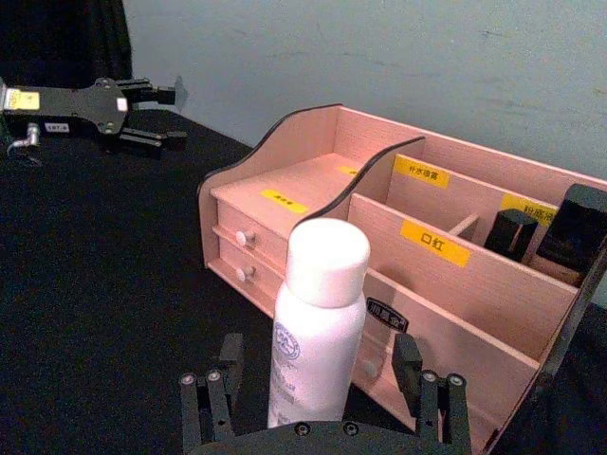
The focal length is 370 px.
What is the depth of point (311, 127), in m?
0.394
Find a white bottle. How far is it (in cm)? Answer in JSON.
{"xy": [321, 310], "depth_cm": 15.9}
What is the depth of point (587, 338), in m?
0.317
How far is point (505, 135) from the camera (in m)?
0.384
